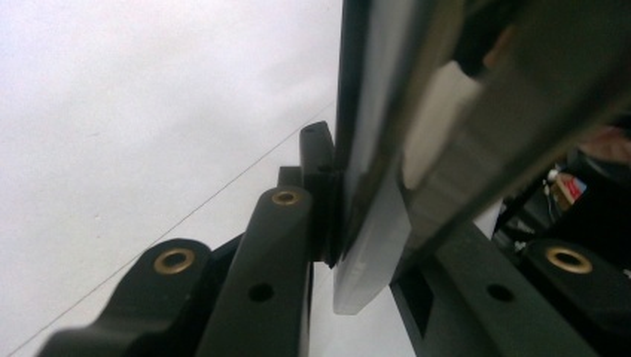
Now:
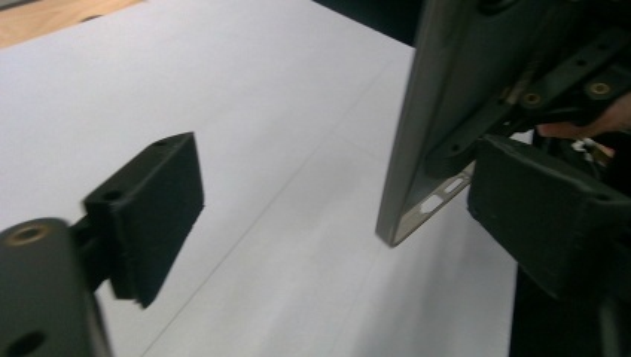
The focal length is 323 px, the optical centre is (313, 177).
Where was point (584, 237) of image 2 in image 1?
on the gripper
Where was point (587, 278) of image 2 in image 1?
on the gripper
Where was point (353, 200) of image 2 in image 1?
hidden
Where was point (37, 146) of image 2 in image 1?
out of view
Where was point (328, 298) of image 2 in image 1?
hidden
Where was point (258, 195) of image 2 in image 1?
[243, 151]
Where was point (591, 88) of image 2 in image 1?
moved
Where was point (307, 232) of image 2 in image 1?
hidden
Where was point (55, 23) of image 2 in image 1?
out of view
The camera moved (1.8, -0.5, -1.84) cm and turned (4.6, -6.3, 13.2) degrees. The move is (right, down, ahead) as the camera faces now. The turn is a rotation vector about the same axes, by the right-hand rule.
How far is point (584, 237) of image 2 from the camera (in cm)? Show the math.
In image 1: it moves with the camera, so can't triangulate
Estimated depth: about 6.5 cm
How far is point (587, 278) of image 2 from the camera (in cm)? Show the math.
In image 1: it moves with the camera, so can't triangulate
Estimated depth: about 6.8 cm
